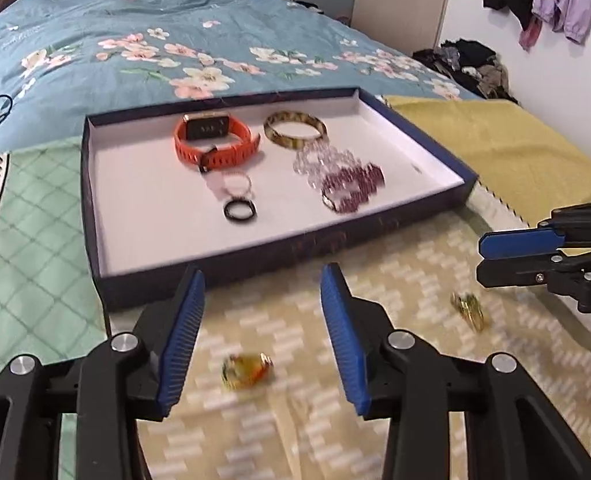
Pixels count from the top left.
Input: Camera distance of the spot at pixel (x=321, y=335)?
[a] 42 millimeters
[b] 406 millimeters
[c] 89 millimeters
[d] 190 millimeters
Output: d
Input: Camera distance of the spot at pixel (x=460, y=105)?
[a] 2237 millimeters
[b] 787 millimeters
[c] 467 millimeters
[d] 1327 millimeters
Output: c
Input: Camera distance of the spot at pixel (x=17, y=127)?
[a] 365 millimeters
[b] 205 millimeters
Output: a
Input: Camera distance of the spot at pixel (x=379, y=107)?
[a] 362 millimeters
[b] 719 millimeters
[c] 1428 millimeters
[d] 2838 millimeters
Output: a
